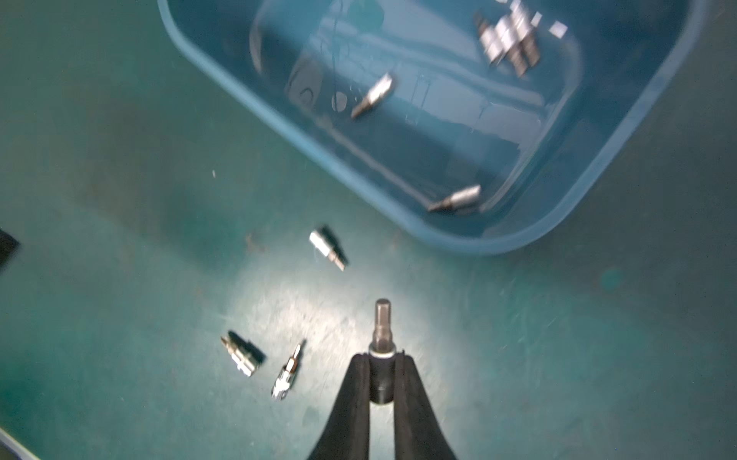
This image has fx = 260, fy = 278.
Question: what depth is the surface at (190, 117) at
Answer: 22.1 cm

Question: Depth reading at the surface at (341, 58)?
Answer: 19.6 cm

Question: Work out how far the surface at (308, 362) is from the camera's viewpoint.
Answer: 20.3 cm

